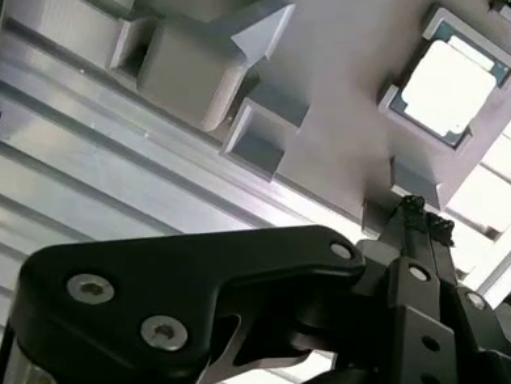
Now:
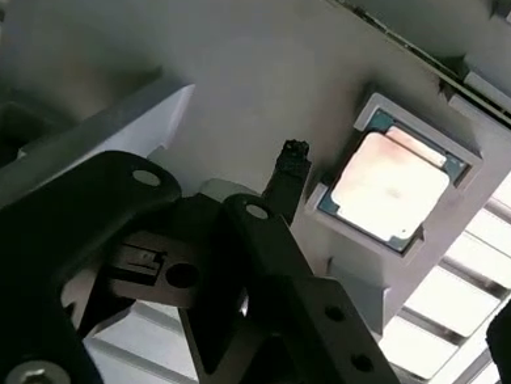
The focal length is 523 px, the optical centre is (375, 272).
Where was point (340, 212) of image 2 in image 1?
[407, 110]
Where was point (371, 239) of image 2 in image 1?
[430, 134]
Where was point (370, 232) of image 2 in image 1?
[430, 128]
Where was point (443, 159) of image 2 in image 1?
[491, 64]
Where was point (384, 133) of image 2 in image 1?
[446, 41]
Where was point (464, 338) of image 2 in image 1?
[499, 233]
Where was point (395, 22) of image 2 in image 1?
out of view
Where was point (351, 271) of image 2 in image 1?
[410, 168]
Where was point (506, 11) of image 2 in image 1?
out of view
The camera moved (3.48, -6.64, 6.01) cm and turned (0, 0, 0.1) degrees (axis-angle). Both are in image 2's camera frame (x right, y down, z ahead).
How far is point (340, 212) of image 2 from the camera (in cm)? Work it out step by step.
In image 1: (407, 110)
Lens distortion: small
Corrected for the turn = (407, 110) rotated by (0, 0, -0.1) degrees = (407, 110)
Parallax in y = 110 - 212 = -102 px
Pixels from centre = 110 - 272 = -162 px
Depth = (focal length * move down - pixels from centre * move ahead) / parallax = (523 * (-6.64) - (-162) * 6.01) / (-102) = (-3472.72 - (-973.62)) / (-102) = -2499.1 / (-102) = 24.5 cm
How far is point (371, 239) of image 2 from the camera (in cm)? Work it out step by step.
In image 1: (430, 134)
Lens distortion: small
Corrected for the turn = (430, 134) rotated by (0, 0, -0.1) degrees = (430, 134)
Parallax in y = 134 - 239 = -105 px
Pixels from centre = 134 - 272 = -138 px
Depth = (focal length * move down - pixels from centre * move ahead) / parallax = (523 * (-6.64) - (-138) * 6.01) / (-105) = (-3472.72 - (-829.38)) / (-105) = -2643.34 / (-105) = 25.2 cm
